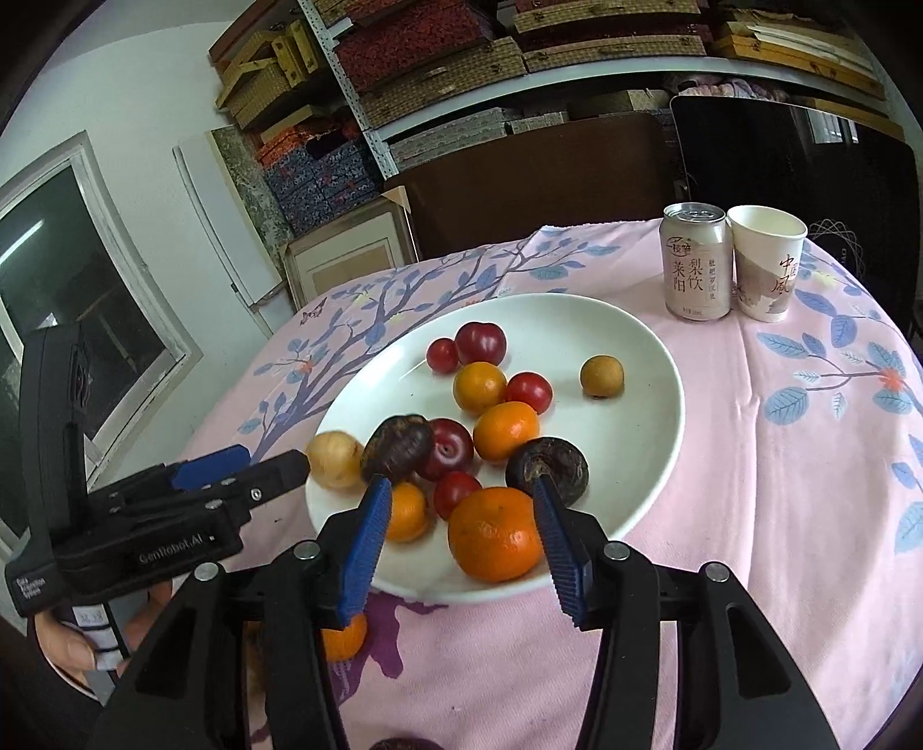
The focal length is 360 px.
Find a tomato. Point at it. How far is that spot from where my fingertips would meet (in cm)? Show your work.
Where the fingertips would meet: at (467, 491), depth ≈ 12.9 cm
Tomato: at (530, 389), depth ≈ 22.2 cm
Ahead = object depth - fingertip depth = 22.2 - 12.9 = 9.3 cm
Right of the fingertips ≈ 4.1 cm
Down from the fingertips ≈ -3.9 cm
Total distance = √(ahead² + right² + down²) = √(9.3² + 4.1² + (-3.9)²) = 10.9 cm
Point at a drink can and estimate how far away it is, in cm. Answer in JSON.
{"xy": [697, 243], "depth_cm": 20.7}
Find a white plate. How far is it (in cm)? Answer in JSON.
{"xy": [629, 436], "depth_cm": 19.5}
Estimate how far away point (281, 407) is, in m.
0.391
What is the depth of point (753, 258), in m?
0.190
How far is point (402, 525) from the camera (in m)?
0.181
